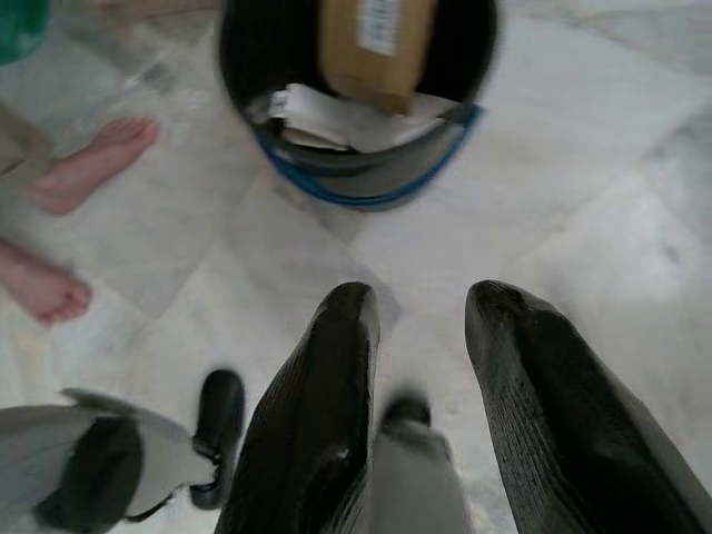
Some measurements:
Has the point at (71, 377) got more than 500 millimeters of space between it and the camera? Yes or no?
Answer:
yes
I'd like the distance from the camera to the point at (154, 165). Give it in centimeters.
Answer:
about 78.1 centimeters
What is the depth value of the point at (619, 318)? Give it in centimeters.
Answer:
about 67.6 centimeters
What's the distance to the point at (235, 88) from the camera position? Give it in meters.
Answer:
about 0.512 meters
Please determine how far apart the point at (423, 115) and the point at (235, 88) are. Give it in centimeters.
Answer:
about 22.1 centimeters
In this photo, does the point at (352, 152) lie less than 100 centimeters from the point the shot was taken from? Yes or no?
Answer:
yes
